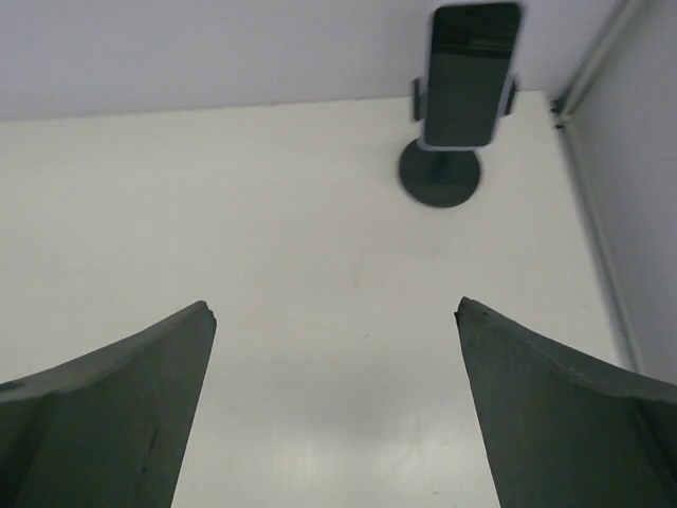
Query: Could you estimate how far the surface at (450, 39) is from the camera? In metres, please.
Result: Roughly 0.338 m.
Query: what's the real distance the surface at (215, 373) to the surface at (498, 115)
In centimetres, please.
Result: Roughly 40.9 cm.
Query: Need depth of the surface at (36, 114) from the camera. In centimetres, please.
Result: Roughly 63.4 cm.
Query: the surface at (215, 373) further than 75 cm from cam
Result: No.
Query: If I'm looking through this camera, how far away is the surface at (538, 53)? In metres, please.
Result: Roughly 0.557 m.
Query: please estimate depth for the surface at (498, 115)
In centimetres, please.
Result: Roughly 39.6 cm.
